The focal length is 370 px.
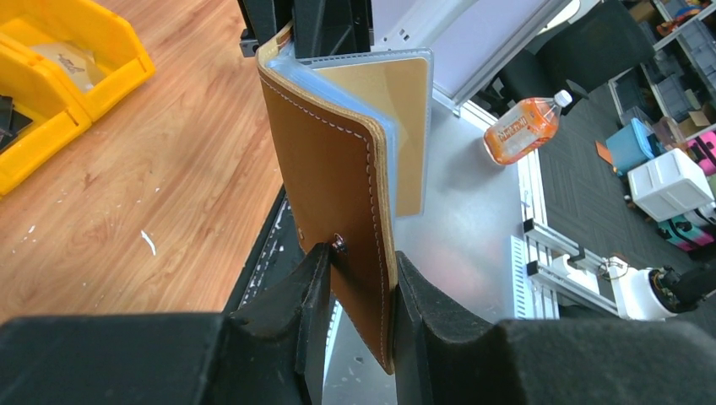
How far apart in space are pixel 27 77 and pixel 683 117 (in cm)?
516.1

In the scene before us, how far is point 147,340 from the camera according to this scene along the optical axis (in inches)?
1.31

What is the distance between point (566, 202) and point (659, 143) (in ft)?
5.75

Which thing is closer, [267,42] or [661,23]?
[267,42]

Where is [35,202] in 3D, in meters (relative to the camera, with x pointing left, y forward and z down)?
(0.351, 0.384, -0.005)

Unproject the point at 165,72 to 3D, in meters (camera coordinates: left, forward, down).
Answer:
(0.296, 0.536, -0.198)

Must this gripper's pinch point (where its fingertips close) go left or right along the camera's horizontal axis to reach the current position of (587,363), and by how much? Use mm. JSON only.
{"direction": "right", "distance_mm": 21}

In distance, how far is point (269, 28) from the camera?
0.16m

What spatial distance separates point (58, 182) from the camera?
1.322ft

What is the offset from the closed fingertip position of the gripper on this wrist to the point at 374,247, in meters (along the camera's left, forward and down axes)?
(-0.004, -0.039, -0.006)

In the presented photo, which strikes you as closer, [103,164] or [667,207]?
[103,164]

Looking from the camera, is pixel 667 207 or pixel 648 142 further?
pixel 648 142

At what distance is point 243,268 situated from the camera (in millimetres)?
464

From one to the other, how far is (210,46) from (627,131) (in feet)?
14.14

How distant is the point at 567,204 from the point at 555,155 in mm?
507

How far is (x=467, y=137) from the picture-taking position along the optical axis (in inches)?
34.34

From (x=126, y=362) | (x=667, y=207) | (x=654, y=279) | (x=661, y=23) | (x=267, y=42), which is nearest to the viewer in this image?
(x=126, y=362)

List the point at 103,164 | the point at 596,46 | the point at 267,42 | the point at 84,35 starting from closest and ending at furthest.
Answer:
the point at 267,42
the point at 103,164
the point at 84,35
the point at 596,46

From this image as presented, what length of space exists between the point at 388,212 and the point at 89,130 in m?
0.50

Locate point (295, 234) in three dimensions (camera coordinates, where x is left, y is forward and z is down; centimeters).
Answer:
(9.8, 52.1, 4.1)

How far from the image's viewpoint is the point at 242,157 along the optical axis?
1.761 feet

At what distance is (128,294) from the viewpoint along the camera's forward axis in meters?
0.39

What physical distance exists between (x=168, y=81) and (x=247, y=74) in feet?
0.42

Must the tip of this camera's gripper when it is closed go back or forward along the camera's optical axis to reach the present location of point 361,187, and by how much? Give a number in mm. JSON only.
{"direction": "back", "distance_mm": 49}

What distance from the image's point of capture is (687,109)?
383.5 cm

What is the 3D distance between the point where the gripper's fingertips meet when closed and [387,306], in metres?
0.04

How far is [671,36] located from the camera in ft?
13.34
